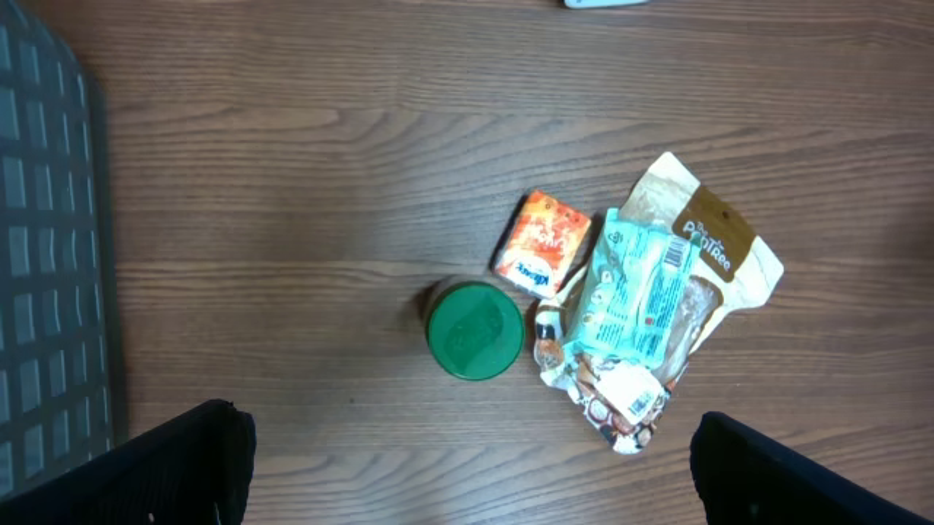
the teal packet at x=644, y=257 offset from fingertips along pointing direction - 26.6 centimetres
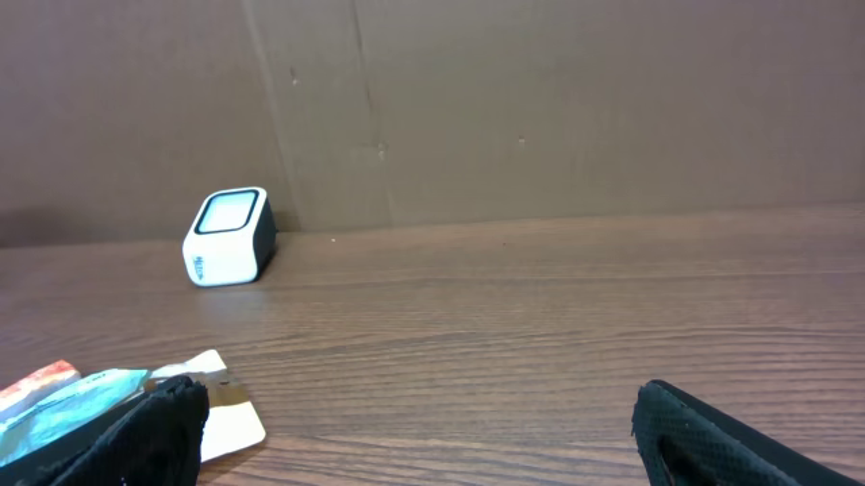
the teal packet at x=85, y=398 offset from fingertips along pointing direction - 16.6 centimetres
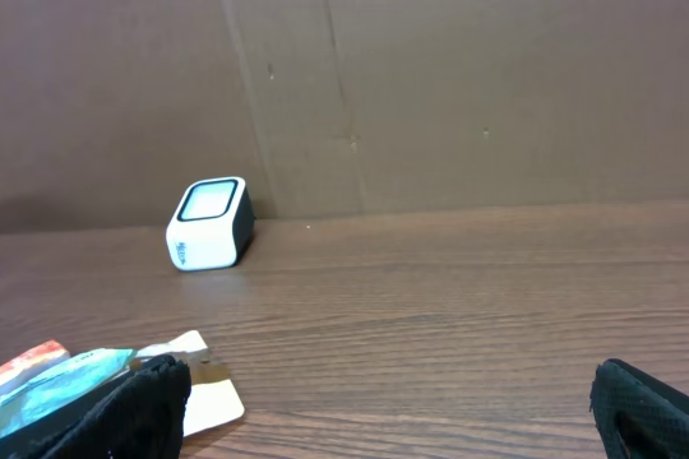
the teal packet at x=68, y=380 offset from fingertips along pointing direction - 16.2 centimetres
